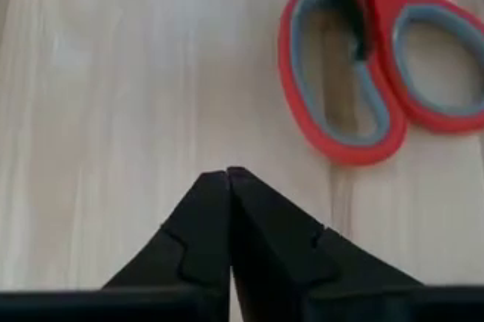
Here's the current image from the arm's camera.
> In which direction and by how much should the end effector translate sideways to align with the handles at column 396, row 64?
About 6.5 centimeters right, I think.
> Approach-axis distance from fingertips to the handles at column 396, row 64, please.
Approximately 6.2 centimeters.
